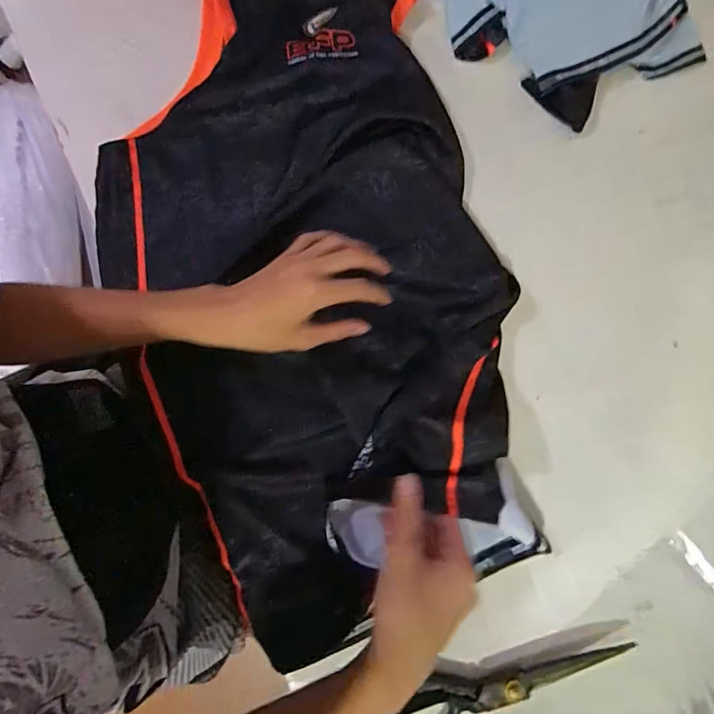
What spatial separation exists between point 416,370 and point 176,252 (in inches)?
11.14

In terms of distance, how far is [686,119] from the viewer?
508 millimetres

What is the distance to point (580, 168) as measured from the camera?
497 millimetres

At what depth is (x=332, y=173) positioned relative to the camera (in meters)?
0.436

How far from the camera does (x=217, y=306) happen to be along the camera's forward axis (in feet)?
1.087

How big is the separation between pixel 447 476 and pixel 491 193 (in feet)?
1.046

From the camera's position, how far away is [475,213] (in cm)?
48.4

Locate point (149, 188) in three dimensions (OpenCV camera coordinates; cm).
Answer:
(-23.3, -19.0, 43.8)

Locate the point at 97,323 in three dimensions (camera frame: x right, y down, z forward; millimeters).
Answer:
(-214, -29, 328)

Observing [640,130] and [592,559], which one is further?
[640,130]

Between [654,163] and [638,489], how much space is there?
1.174 ft

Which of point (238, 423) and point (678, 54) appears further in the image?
point (678, 54)

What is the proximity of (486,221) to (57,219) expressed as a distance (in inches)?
48.20

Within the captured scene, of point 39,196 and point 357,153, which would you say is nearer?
point 357,153

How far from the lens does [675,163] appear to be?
0.502 m

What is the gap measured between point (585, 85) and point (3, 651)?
69.2 cm

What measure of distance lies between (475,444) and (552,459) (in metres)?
0.104

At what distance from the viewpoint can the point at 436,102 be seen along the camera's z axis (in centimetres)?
43.9

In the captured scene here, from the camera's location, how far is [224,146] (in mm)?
458

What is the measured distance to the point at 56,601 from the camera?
27.9cm

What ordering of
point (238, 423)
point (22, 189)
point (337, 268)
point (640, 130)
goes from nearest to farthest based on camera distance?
point (337, 268) < point (238, 423) < point (640, 130) < point (22, 189)

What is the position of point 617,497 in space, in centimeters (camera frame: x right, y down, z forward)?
(24.6, 13.1, 44.7)

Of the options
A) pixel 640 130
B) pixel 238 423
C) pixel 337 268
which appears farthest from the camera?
pixel 640 130
